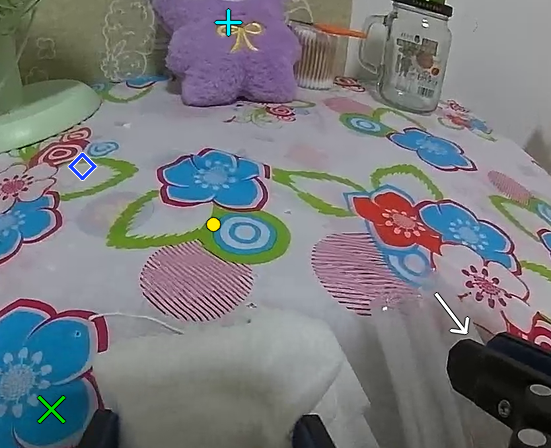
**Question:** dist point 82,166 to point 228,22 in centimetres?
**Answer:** 20.7 cm

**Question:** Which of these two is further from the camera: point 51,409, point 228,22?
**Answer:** Point 228,22

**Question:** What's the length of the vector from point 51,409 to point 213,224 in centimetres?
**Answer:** 13.4 cm

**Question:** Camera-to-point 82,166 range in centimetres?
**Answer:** 28.1 cm

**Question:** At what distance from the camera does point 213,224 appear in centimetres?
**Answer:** 23.0 cm

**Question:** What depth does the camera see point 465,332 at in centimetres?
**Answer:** 18.4 cm

